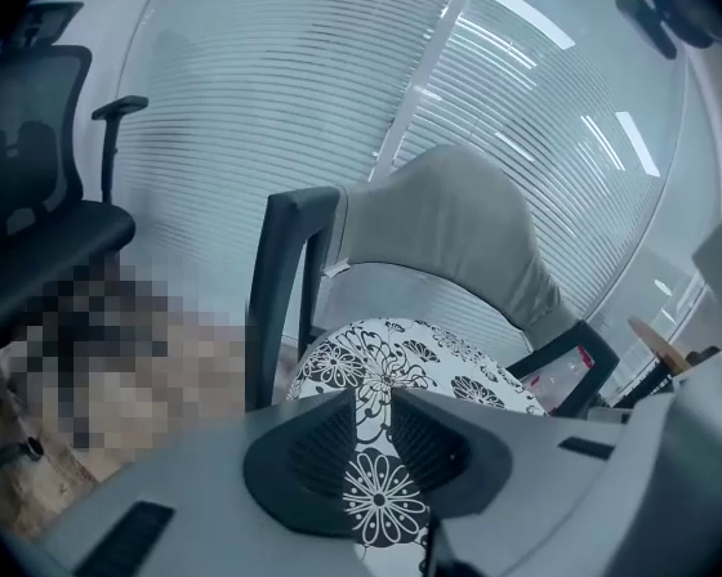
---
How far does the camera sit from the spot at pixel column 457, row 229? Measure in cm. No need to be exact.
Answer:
35 cm, roughly.
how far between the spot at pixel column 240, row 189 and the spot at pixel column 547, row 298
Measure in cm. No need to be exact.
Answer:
That's roughly 78 cm.
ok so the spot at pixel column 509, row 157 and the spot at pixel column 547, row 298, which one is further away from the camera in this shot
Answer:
The spot at pixel column 509, row 157 is further away.
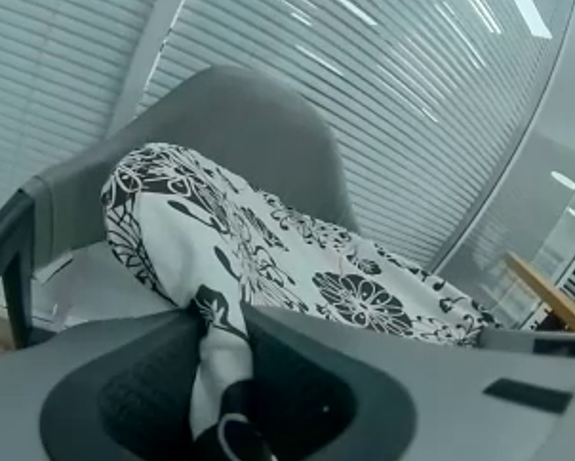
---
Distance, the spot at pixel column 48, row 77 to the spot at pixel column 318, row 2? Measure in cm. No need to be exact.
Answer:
The distance is about 49 cm.
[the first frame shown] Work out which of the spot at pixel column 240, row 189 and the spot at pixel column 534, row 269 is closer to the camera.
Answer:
That would be the spot at pixel column 534, row 269.
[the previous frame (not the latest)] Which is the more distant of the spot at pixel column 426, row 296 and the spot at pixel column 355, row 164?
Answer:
Looks like the spot at pixel column 426, row 296.
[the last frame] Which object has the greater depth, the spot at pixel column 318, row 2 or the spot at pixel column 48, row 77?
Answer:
The spot at pixel column 318, row 2, it's more distant.
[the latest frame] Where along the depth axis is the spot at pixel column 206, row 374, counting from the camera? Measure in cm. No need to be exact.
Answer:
The depth is 10 cm.
